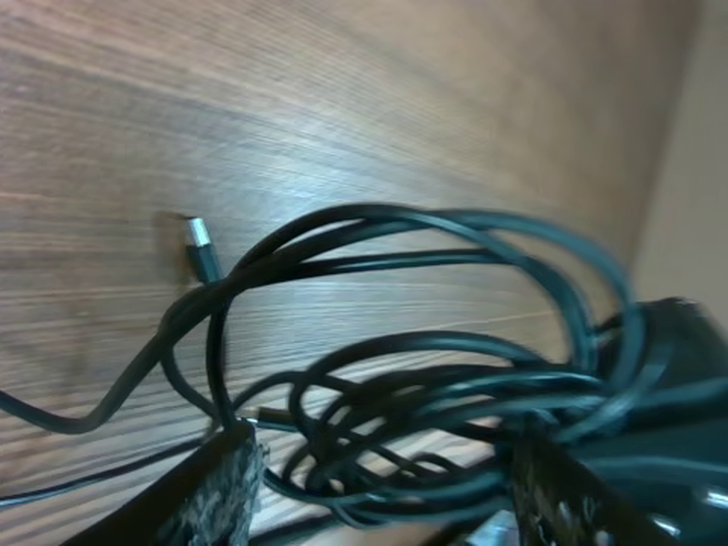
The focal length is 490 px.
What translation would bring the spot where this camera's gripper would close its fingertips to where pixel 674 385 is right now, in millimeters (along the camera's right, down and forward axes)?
(88, 0, 46)

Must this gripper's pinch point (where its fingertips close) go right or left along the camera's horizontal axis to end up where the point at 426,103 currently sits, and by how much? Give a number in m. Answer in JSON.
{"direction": "right", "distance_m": 0.036}

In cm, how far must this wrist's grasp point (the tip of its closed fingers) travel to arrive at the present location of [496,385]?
4.2

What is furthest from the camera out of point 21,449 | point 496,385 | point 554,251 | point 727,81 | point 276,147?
point 727,81

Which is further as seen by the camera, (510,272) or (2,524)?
(510,272)

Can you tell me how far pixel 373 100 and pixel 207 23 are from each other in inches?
4.11

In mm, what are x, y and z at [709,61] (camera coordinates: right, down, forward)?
(554, -340, 751)

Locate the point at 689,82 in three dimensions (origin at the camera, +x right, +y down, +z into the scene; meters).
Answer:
(0.534, -0.313, 0.770)

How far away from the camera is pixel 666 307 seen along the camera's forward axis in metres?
0.169

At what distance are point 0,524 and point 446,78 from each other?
0.323 m

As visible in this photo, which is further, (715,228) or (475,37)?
(715,228)

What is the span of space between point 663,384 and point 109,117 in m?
0.209

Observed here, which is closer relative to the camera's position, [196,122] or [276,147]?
[196,122]

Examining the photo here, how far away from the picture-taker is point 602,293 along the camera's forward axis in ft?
2.322

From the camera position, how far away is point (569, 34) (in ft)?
1.425

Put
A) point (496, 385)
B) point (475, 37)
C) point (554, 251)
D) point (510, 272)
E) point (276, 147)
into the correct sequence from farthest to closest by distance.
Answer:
point (554, 251) → point (510, 272) → point (475, 37) → point (276, 147) → point (496, 385)

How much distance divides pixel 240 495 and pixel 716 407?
5.25 inches

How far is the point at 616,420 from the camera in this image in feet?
0.431

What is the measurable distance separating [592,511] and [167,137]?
0.198m

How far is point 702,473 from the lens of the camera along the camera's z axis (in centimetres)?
12.6

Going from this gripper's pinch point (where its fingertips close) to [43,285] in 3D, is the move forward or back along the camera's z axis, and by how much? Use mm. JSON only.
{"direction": "forward", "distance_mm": 89}

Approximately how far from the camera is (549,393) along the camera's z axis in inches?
5.03

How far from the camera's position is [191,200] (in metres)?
0.217

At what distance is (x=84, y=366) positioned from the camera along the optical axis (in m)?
0.201

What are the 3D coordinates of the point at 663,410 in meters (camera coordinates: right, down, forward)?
(0.086, 0.039, 0.135)

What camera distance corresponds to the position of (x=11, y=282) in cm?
17.7
